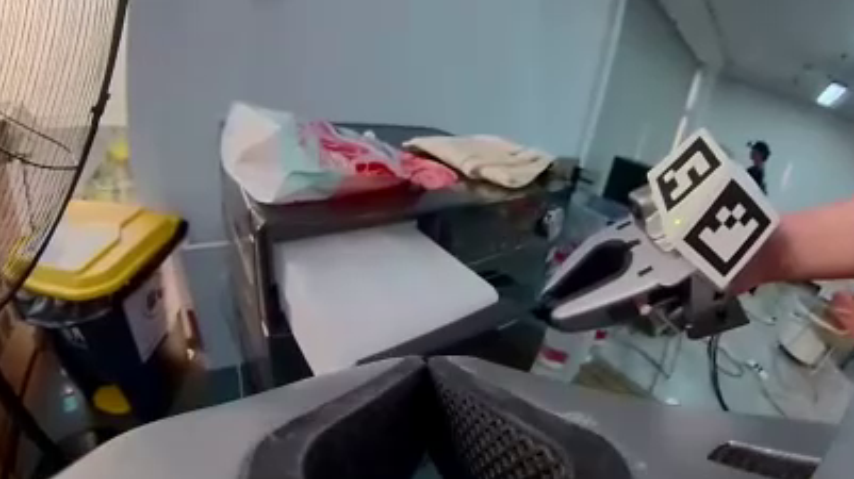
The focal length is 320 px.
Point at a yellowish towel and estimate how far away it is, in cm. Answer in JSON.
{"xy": [486, 158], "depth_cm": 53.1}
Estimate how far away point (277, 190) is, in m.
0.292
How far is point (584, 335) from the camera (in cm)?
107.9
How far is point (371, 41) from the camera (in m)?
0.990
